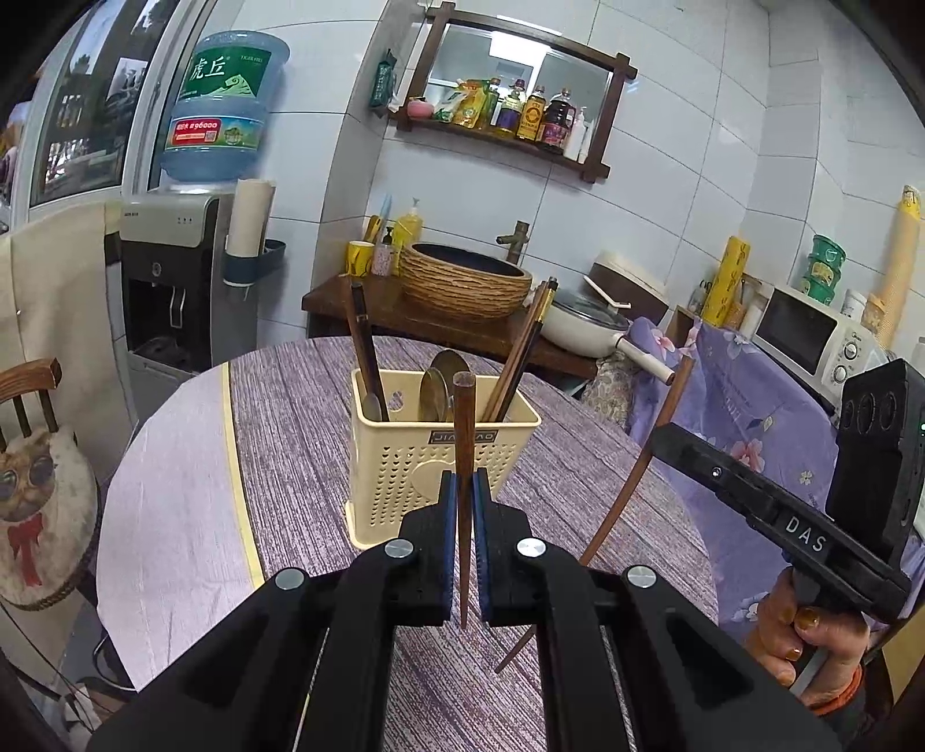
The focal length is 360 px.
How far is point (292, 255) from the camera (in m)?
0.81
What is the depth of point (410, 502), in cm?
28.2
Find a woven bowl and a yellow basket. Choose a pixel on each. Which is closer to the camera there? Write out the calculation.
Woven bowl: at (451, 280), depth: about 83.1 cm
Yellow basket: at (399, 458), depth: about 24.5 cm
Comparison: 24.5 < 83.1
Closer: yellow basket
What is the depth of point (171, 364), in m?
0.66
